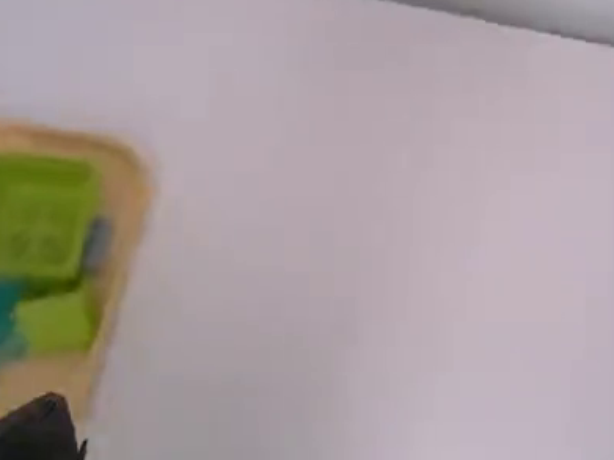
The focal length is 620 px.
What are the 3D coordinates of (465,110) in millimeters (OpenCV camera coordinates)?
(111, -84, 418)

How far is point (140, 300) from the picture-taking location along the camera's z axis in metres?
0.357

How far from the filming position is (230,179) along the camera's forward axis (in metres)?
0.390

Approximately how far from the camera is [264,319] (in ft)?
1.164

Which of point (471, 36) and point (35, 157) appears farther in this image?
point (471, 36)

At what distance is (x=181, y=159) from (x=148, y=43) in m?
0.096

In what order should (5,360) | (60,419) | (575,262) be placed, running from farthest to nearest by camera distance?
(575,262) → (5,360) → (60,419)

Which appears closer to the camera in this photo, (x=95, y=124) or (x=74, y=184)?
(x=74, y=184)

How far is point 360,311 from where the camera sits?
35.8 centimetres

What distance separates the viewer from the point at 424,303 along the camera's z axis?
361mm

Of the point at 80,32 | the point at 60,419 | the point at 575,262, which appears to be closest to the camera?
the point at 60,419

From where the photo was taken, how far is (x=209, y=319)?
1.160 ft

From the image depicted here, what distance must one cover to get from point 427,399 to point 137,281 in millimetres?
177

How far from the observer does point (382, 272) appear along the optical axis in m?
0.368

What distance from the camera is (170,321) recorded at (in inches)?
13.90

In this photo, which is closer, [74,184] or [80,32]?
[74,184]

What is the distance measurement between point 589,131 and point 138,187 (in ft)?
1.005

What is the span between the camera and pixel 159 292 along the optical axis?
359 millimetres

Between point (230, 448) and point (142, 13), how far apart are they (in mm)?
299

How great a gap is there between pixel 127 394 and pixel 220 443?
55 millimetres

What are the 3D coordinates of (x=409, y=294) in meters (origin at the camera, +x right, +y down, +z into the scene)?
(0.061, 0.038, 0.363)

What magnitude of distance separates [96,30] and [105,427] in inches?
10.34

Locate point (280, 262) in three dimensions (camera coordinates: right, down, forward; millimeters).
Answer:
(-15, 19, 368)
